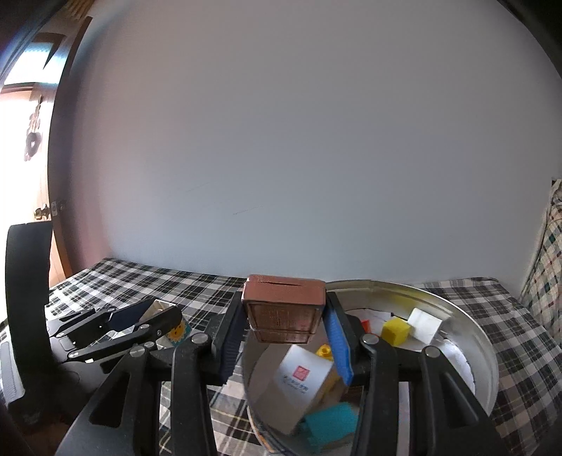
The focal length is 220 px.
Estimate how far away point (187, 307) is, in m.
0.344
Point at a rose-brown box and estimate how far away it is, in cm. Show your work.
Pixel: (283, 307)
Endpoints: (246, 307), (321, 313)
Size in pixels = sqrt((321 - 246)**2 + (313 - 307)**2) = 75 px
Actual size ~ 3.8 cm
Distance from the camera = focal length * actual size / size in pixels = 220 * 3.8 / 75 = 11.1 cm
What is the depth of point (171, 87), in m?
0.362
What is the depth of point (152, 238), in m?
0.486
